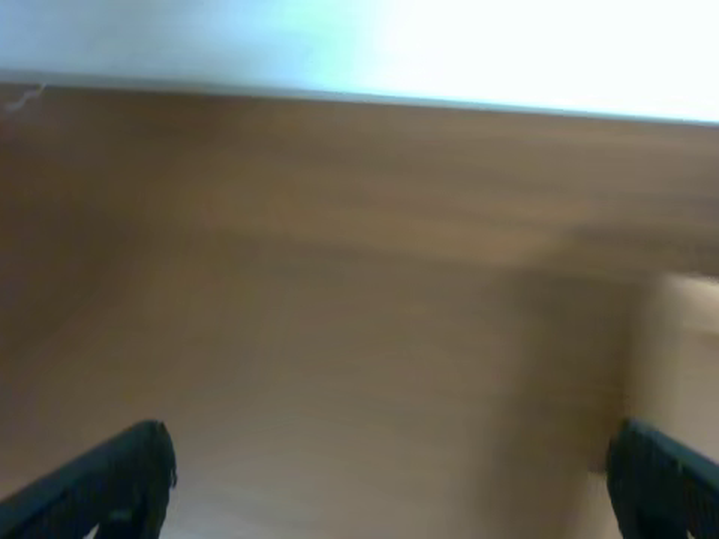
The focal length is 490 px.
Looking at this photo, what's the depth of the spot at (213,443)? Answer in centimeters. 43.3 cm.
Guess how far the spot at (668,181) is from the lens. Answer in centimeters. 38.1 cm.
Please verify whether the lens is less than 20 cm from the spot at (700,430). No.
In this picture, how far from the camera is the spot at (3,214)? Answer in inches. 22.4 in.
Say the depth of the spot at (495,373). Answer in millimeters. 382 mm.
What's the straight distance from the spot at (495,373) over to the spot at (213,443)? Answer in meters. 0.250 m.
